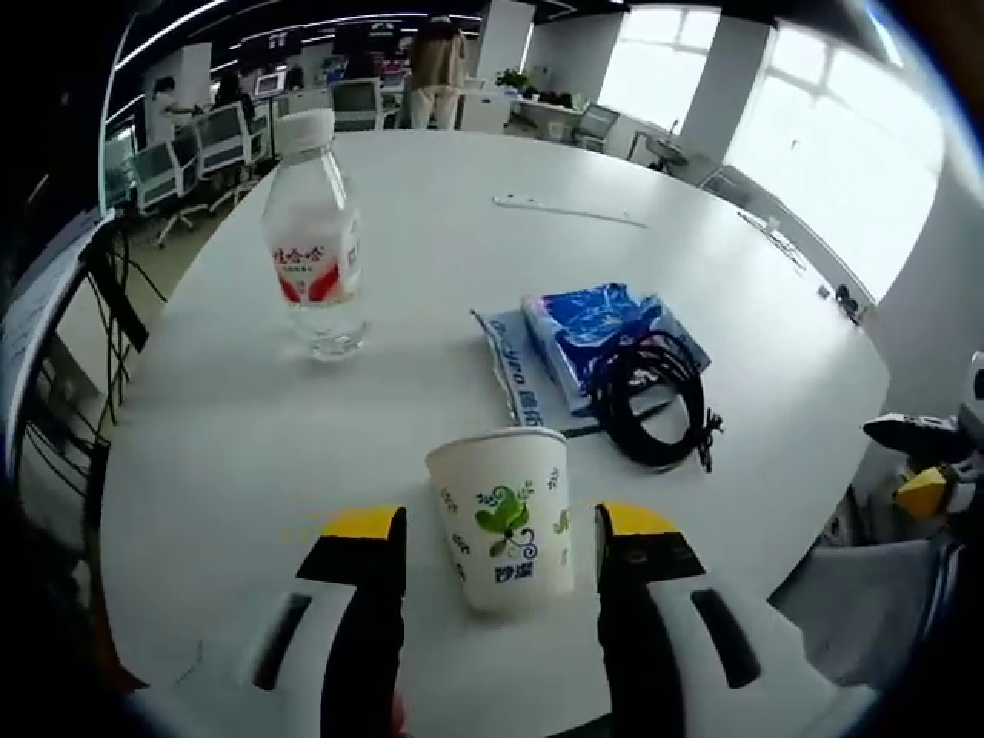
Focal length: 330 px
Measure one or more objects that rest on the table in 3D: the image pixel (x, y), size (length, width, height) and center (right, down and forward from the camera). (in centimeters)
- white paper cup: [503, 500]; [8.0, 6.2, 6.3]; [0.6, 7.9, 14.7] cm

